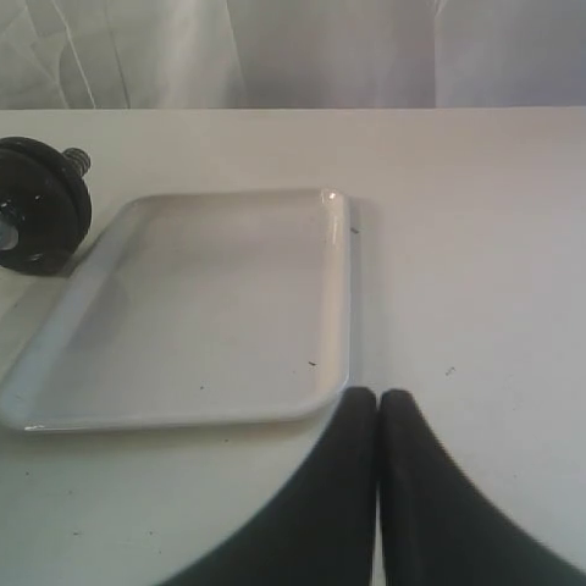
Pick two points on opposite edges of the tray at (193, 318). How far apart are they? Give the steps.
Actual size ≈ 20.9 cm
Edge pixels: (50, 317), (351, 303)
Size in pixels = √((351 − 50)² + (317 − 303)²) = 301 px
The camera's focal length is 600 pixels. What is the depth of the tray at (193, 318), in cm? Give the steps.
Distance from the camera = focal length × actual size ÷ size in pixels = 600 × 20.9 ÷ 301 = 41.7 cm
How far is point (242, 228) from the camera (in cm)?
52.9
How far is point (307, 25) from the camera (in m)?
0.76
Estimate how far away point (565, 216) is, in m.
0.53
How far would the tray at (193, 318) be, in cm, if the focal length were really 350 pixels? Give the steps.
Distance from the camera = focal length × actual size ÷ size in pixels = 350 × 20.9 ÷ 301 = 24.3 cm
